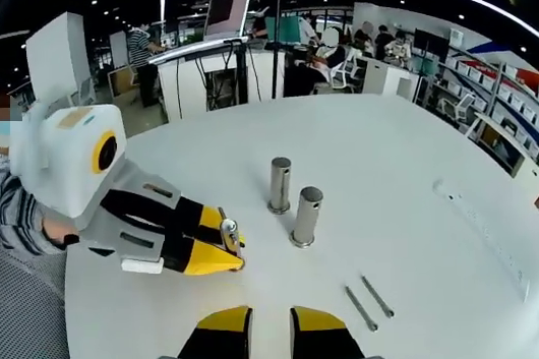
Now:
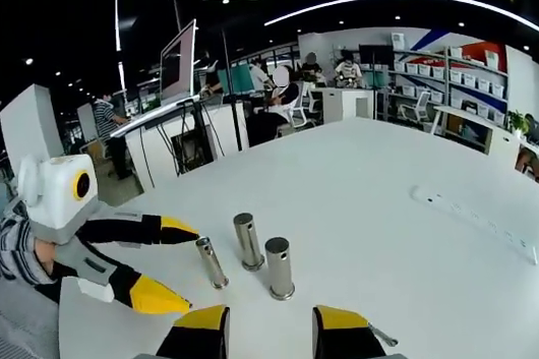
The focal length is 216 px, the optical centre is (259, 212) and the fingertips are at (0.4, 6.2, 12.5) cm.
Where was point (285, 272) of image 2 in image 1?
[311, 221]
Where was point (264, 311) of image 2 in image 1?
[282, 257]
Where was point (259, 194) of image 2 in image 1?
[293, 143]
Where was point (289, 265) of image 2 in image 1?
[316, 216]
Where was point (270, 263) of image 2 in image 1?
[300, 210]
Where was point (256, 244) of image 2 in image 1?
[287, 190]
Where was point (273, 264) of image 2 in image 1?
[302, 212]
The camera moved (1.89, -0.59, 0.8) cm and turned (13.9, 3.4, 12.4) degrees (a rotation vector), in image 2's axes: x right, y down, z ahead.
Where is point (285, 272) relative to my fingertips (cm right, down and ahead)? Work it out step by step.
Same point in image 1: (311, 221)
Lens distortion: small
Corrected for the turn = (311, 221) rotated by (-13.9, -3.4, -12.4) degrees = (306, 264)
Disparity in x = 306 - 285 = 21 px
Pixels from centre = 306 - 259 = 47 px
Depth = (focal length * move right - pixels from centre * move ahead) / disparity = (216 * 1.89 - 47 * 0.8) / 21 = (408.24 - 37.6) / 21 = 370.64 / 21 = 17.6 cm
Right of the camera = (x - centre x) * depth / focal length = (285 - 259) * 17.6 / 216 = 2.1 cm
Down from the camera = (y - centre y) * depth / focal length = (272 - 212) * 17.6 / 216 = 4.9 cm
From the fingertips = (right, down, depth) - fingertips = (2.1, 4.9, 17.6) - (0.4, 6.2, 12.5) = (1.7, -1.3, 5.1) cm
If I closed now, would that point be between the fingertips? no
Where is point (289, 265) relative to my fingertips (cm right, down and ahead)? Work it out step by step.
Same point in image 1: (316, 216)
Lens distortion: small
Corrected for the turn = (316, 216) rotated by (-13.9, -3.4, -12.4) degrees = (309, 258)
Disparity in x = 309 - 289 = 20 px
Pixels from centre = 309 - 259 = 50 px
Depth = (focal length * move right - pixels from centre * move ahead) / disparity = (216 * 1.89 - 50 * 0.8) / 20 = (408.24 - 40) / 20 = 368.24 / 20 = 18.4 cm
Right of the camera = (x - centre x) * depth / focal length = (289 - 259) * 18.4 / 216 = 2.6 cm
Down from the camera = (y - centre y) * depth / focal length = (265 - 212) * 18.4 / 216 = 4.5 cm
From the fingertips = (right, down, depth) - fingertips = (2.6, 4.5, 18.4) - (0.4, 6.2, 12.5) = (2.2, -1.7, 5.9) cm
If I closed now, would that point be between the fingertips? no
